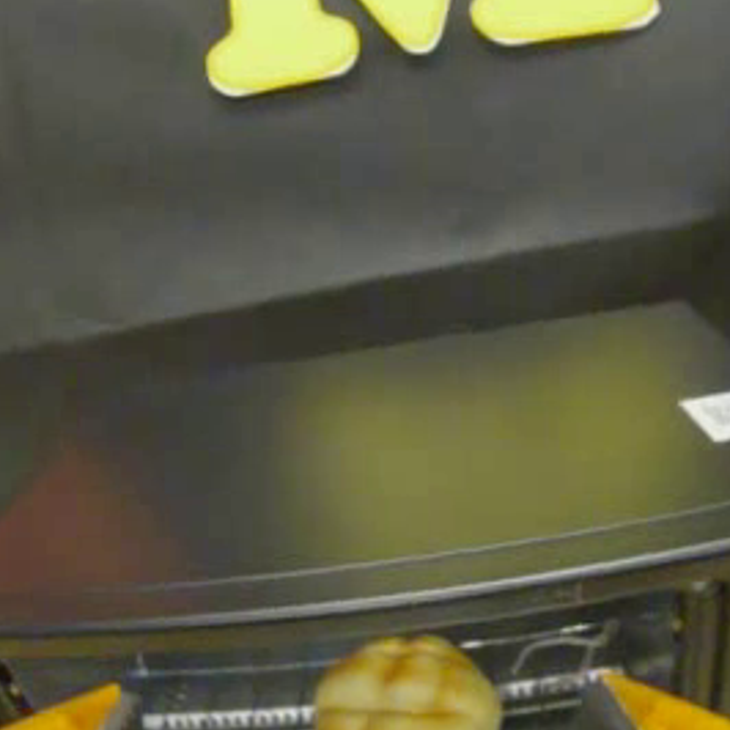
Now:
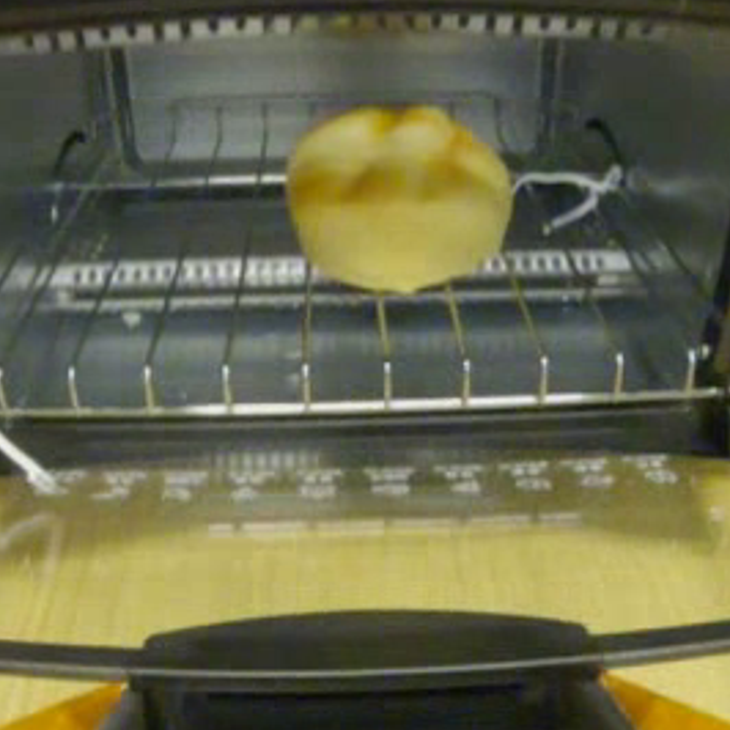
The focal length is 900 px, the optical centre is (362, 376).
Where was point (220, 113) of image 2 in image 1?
hidden
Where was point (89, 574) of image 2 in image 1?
out of view
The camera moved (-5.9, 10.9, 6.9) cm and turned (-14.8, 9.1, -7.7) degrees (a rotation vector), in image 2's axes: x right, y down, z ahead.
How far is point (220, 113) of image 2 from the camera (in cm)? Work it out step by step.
Match in image 1: hidden, so can't triangulate
Depth by eye: about 41.2 cm
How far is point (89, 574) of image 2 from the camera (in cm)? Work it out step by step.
Match in image 1: out of view, so can't triangulate
Depth by eye: about 26.3 cm
